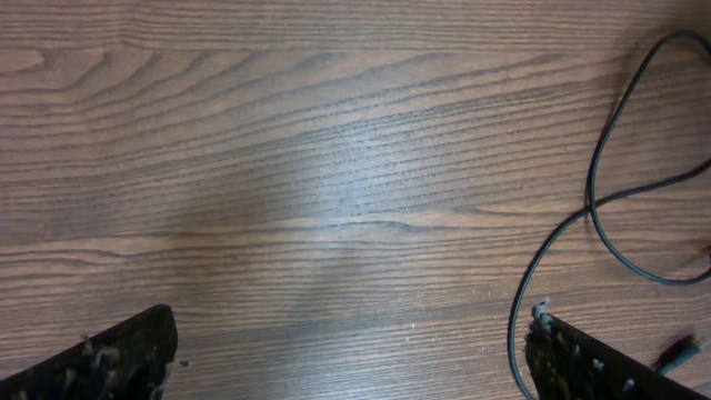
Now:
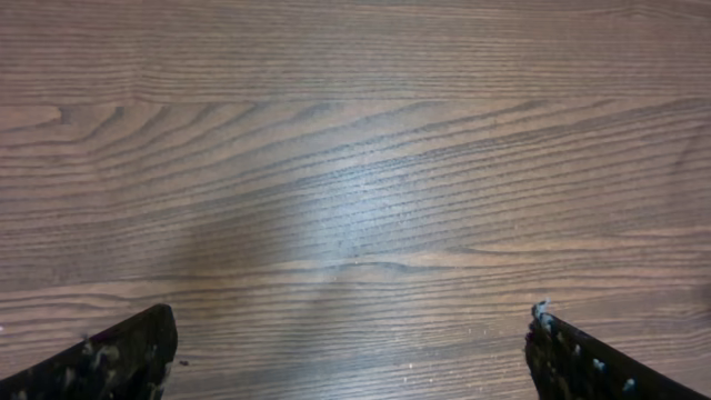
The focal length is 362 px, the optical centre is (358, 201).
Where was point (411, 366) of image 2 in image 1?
[413, 326]
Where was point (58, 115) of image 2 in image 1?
[41, 60]
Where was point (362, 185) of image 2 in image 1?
[366, 140]
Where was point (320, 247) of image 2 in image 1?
[321, 204]
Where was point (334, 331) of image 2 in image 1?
[336, 290]
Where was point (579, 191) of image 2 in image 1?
[592, 152]
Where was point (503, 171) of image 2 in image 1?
[514, 129]
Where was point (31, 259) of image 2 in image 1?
[21, 213]
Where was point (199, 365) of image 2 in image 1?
[198, 322]
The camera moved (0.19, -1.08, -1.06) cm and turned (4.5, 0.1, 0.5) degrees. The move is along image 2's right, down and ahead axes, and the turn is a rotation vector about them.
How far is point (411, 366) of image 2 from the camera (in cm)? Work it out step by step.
In image 1: (413, 326)
Lens distortion: small
Without the rotation = (413, 326) rotated by (-4.5, -0.1, -0.5) degrees = (415, 358)
Disparity in y = 358 - 366 = -8 px, too small to triangulate
Depth ~ 27.1 cm
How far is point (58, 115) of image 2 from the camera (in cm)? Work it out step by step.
In image 1: (41, 60)
Lens distortion: small
Without the rotation = (41, 60) rotated by (-4.5, -0.1, -0.5) degrees = (47, 94)
Disparity in y = 94 - 115 = -21 px
Pixels from centre = 94 - 201 = -107 px
Depth = (focal length * move down - pixels from centre * move ahead) / disparity = (362 * (-1.08) - (-107) * (-1.06)) / (-21) = (-390.96 - 113.42) / (-21) = -504.38 / (-21) = 24.0 cm
